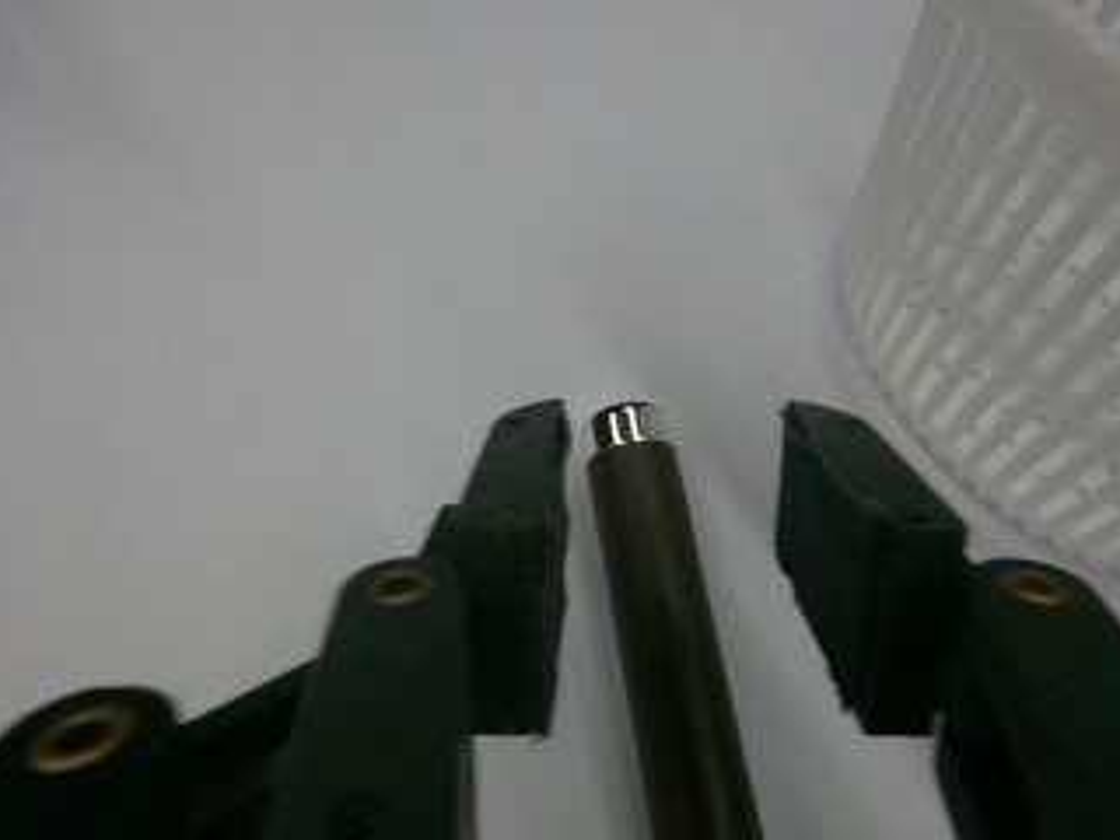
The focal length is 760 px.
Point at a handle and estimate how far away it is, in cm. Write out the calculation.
Pixel: (659, 593)
Opposite edges: (618, 637), (710, 616)
Size in pixels = sqrt((710 - 618)^2 + (637 - 616)^2) = 94 px
Actual size ≈ 1.7 cm
Distance = focal length * actual size / size in pixels = 760 * 1.7 / 94 = 13.7 cm
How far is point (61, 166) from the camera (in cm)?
20.9
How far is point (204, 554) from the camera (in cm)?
15.8
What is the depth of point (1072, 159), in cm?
10.9
